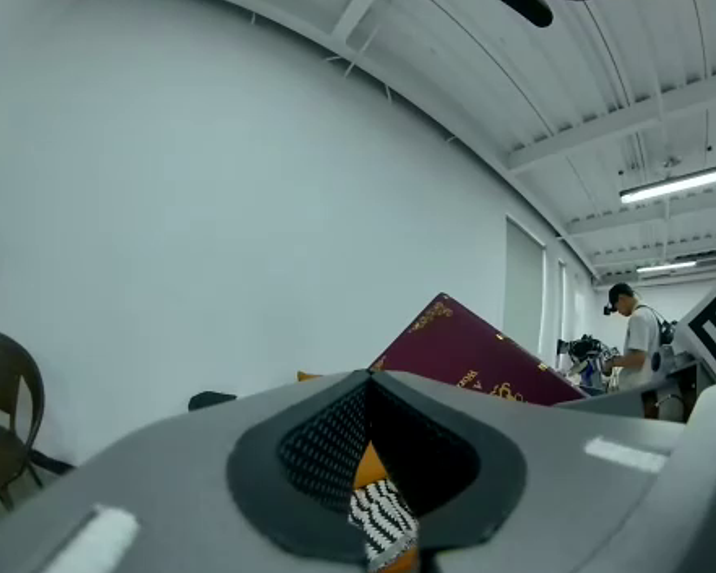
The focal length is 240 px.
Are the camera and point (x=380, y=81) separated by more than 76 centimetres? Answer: Yes
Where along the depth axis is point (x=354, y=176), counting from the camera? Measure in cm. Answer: 124.1 centimetres
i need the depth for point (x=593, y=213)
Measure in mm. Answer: 2238 millimetres
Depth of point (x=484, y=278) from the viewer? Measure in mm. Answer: 1767 millimetres
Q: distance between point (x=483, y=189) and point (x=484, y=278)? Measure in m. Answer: 0.785 metres
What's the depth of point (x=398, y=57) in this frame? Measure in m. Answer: 1.167 metres
